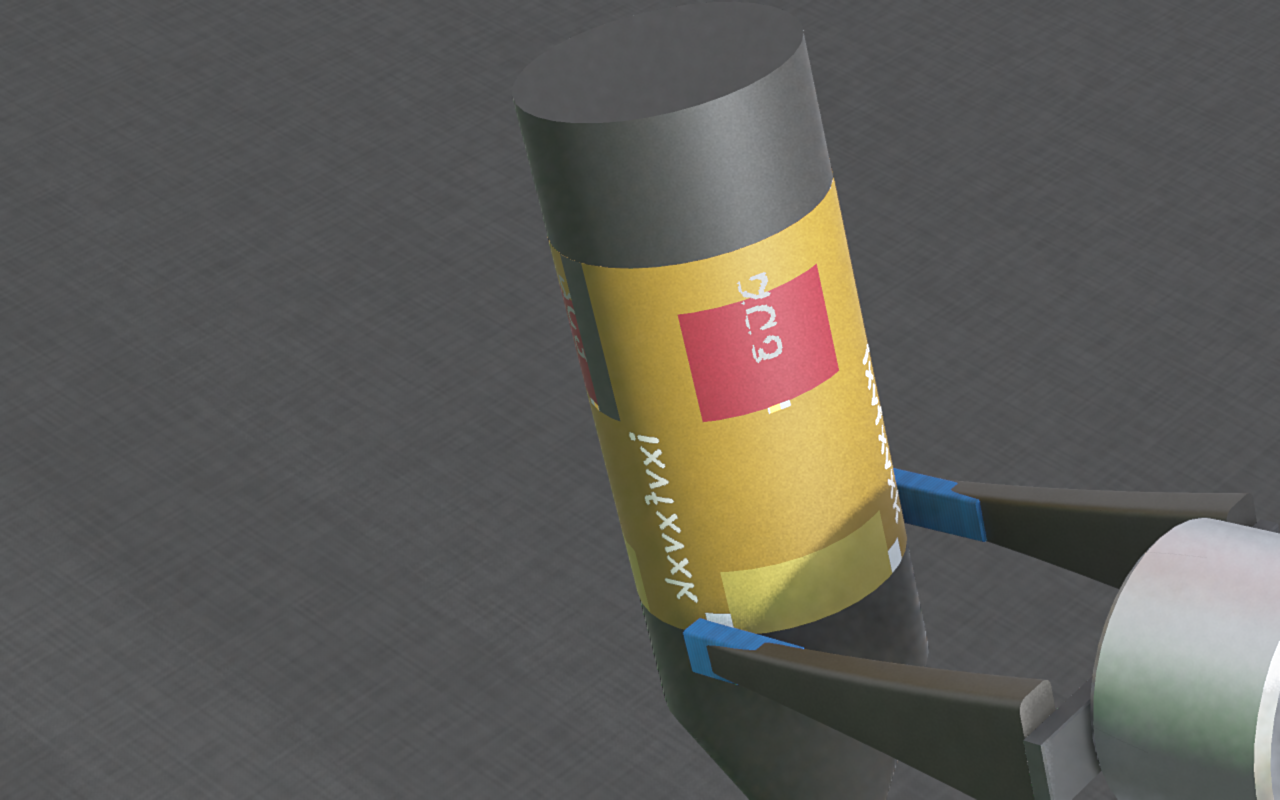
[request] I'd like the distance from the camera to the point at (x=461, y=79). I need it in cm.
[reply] Around 174.1 centimetres.
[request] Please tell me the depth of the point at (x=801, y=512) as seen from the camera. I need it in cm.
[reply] Depth: 77.8 centimetres.
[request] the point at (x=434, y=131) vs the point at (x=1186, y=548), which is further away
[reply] The point at (x=434, y=131) is deeper.
